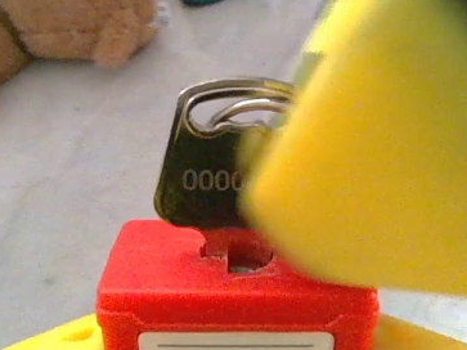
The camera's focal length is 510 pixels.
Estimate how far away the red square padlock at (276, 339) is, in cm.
6.9
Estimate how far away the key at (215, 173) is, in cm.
6.9
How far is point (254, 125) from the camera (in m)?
0.068
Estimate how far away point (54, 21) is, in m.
0.419
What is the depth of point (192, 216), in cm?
6.9
